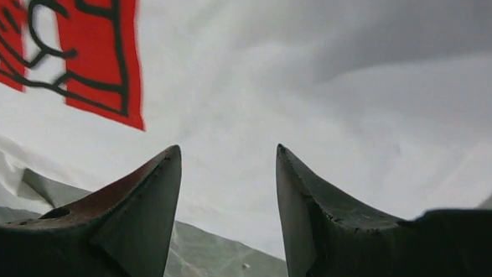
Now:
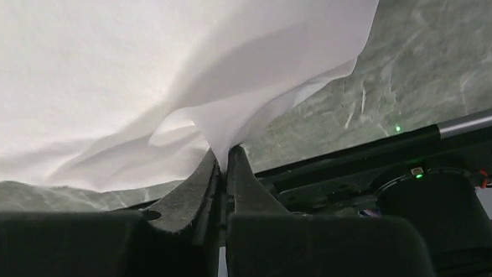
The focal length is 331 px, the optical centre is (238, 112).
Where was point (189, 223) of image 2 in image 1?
on the gripper
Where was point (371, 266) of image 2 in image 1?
on the gripper
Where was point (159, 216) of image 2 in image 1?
on the gripper
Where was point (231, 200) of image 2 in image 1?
on the gripper
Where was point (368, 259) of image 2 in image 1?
on the gripper
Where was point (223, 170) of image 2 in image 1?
on the gripper
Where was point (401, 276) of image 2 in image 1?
on the gripper
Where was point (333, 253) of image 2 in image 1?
on the gripper
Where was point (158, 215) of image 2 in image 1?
on the gripper
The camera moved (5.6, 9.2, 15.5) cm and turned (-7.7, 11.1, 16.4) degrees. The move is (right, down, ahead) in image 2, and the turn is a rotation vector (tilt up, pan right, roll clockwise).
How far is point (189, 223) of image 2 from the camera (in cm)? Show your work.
Match in image 1: it moves with the camera, so can't triangulate
Depth ≈ 6.6 cm
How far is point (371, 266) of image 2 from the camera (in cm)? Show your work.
Match in image 1: it moves with the camera, so can't triangulate
Depth ≈ 3.0 cm
